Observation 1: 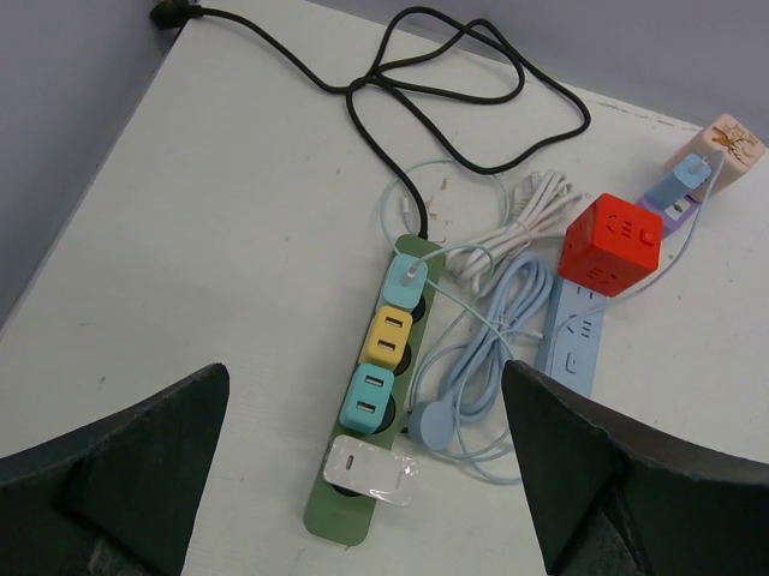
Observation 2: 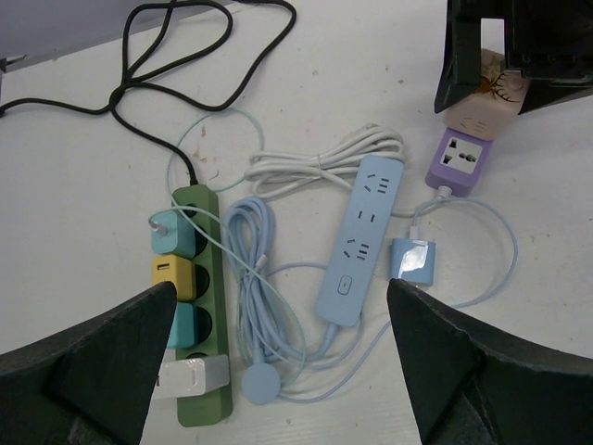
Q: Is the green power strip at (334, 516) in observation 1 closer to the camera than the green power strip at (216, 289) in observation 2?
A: Yes
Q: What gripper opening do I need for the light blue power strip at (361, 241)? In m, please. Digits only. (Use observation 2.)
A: 0.044
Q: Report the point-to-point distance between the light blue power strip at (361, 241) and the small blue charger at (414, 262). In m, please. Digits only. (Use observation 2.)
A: 0.055
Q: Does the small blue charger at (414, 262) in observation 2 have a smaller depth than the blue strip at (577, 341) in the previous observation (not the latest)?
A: Yes
